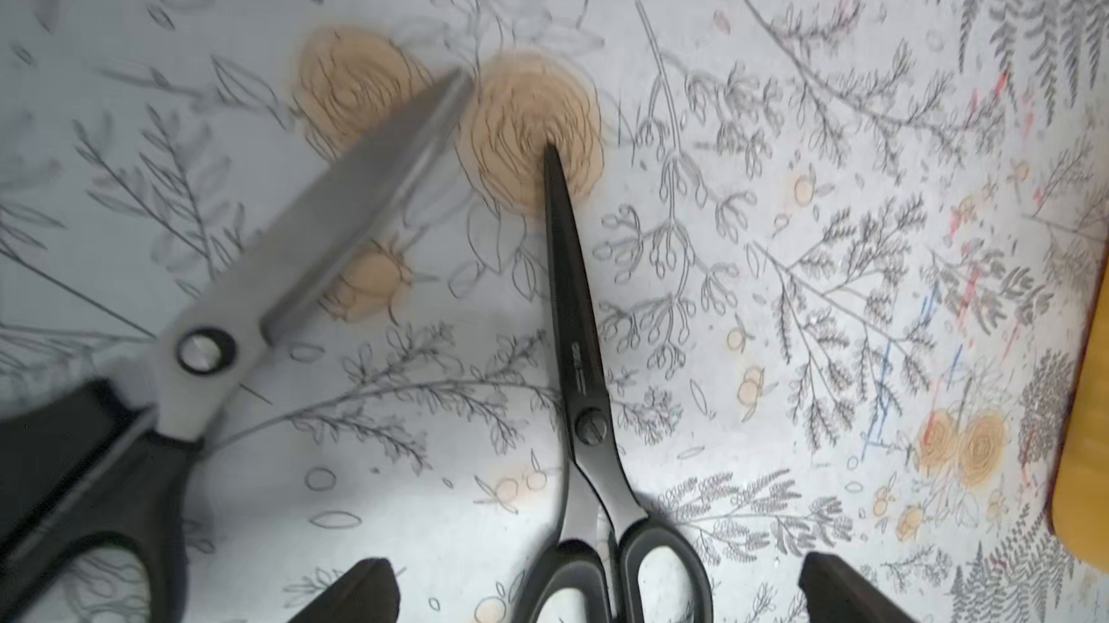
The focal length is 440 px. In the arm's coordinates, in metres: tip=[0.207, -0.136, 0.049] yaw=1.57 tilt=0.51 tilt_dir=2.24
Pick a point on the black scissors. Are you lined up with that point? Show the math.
Black scissors: at (566, 565)
Going straight down, the gripper lands at: (534, 483)
Gap right in the image ≈ 0.007 m
Gap up in the image ≈ -0.022 m
Image right, in the arm's axes = (cos(yaw), sin(yaw)) = (cos(1.57), sin(1.57)) = (0.001, 1.000)
Image up, in the arm's axes = (-sin(yaw), cos(yaw)) = (-1.000, 0.001)
Move = gap right × image right + gap up × image up = 0.007 × (0.001, 1.000) + (-0.022) × (-1.000, 0.001) = (0.022, 0.007) m
Goal = tip + move = (0.207, -0.136) + (0.022, 0.007) = (0.229, -0.129) m
Distance to move = √(0.022² + 0.007²) = 0.023 m
Lined up (within 0.02 m)? 0.023 ≥ 0.02, so no
